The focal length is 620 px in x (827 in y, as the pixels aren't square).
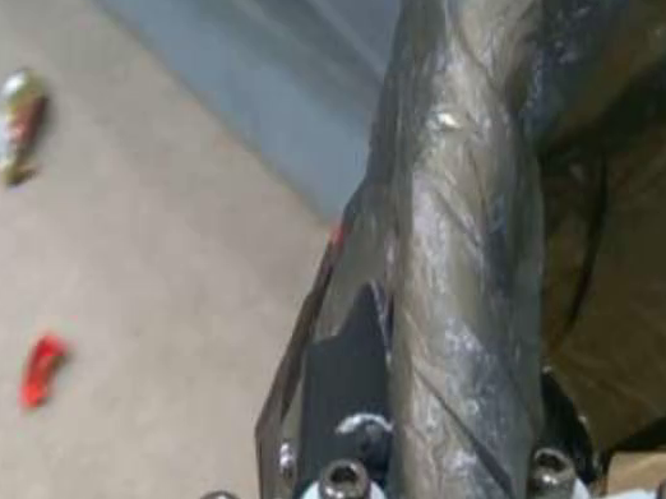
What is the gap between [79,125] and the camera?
954 mm

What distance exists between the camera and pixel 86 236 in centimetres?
80.4

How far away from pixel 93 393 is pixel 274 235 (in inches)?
10.48

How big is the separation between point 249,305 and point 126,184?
25.8 cm

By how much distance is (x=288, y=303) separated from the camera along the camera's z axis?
72.7cm

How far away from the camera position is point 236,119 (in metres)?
0.911

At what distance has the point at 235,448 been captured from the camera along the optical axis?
0.609m

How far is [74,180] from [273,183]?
27.5 cm

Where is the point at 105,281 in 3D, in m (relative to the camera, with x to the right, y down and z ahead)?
(-0.273, 0.030, 0.753)

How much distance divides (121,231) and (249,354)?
240mm

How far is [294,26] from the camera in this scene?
2.309 feet

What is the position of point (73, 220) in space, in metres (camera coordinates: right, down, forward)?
(-0.338, -0.028, 0.823)

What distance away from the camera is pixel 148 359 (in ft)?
2.223

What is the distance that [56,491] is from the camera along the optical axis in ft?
1.895

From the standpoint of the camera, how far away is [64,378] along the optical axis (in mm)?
661

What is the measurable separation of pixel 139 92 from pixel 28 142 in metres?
0.175

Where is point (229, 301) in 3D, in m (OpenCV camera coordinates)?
(-0.121, 0.047, 0.731)

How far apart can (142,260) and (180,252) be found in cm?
4.7
